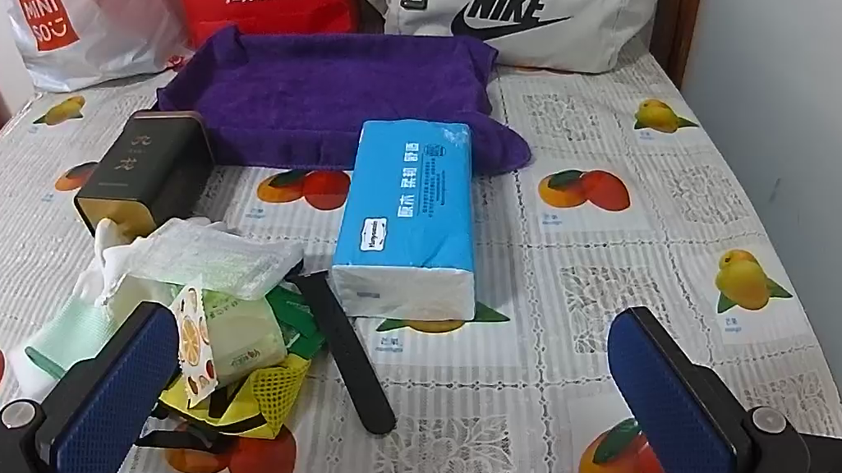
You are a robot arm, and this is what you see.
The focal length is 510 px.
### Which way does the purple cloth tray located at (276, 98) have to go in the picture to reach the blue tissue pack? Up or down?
down

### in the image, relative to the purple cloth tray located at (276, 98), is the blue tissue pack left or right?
right

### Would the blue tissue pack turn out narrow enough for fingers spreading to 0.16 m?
yep

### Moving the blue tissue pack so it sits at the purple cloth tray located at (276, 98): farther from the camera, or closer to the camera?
farther

